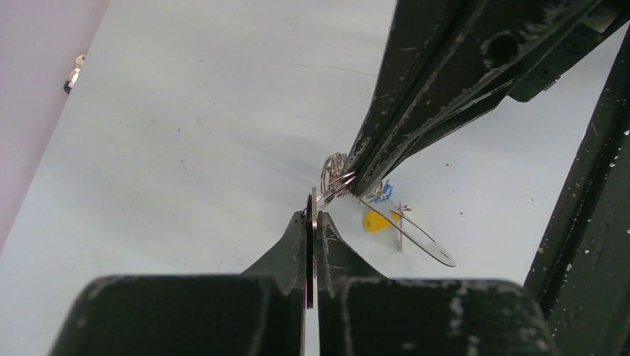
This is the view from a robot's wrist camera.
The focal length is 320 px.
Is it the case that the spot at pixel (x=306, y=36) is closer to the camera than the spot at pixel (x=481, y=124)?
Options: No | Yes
No
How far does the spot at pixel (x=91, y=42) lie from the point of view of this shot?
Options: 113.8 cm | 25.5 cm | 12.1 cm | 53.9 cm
53.9 cm
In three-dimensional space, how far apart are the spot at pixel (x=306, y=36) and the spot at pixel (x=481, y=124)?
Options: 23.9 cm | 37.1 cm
23.9 cm
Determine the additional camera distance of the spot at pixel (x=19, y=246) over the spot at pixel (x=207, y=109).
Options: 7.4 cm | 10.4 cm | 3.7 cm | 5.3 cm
7.4 cm
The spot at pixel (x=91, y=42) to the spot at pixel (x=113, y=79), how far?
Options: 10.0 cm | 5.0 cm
10.0 cm
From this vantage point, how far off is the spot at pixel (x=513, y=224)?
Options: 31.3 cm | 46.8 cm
31.3 cm
